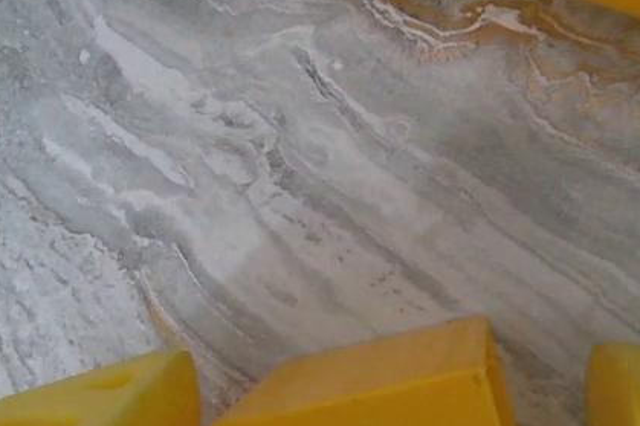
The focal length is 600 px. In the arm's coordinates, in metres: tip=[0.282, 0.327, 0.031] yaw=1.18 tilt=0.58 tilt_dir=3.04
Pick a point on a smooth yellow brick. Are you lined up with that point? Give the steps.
Smooth yellow brick: at (368, 425)
Going straight down, the gripper lands at: (392, 376)
Gap right in the picture ~ 0.001 m
Gap up in the picture ~ -0.002 m
Picture right, in the arm's axes = (cos(yaw), sin(yaw)) = (cos(1.18), sin(1.18)) = (0.381, 0.925)
Picture up, in the arm's axes = (-sin(yaw), cos(yaw)) = (-0.925, 0.381)
Move = gap right * picture right + gap up * picture up = 0.001 * (0.381, 0.925) + (-0.002) * (-0.925, 0.381) = (0.002, 0.000) m
New position = tip + move = (0.282, 0.327) + (0.002, 0.000) = (0.284, 0.327) m
Length of the move = sqrt(0.002**2 + 0.000**2) = 0.002 m
Lined up (within 0.02 m)? 0.002 < 0.02, so yes
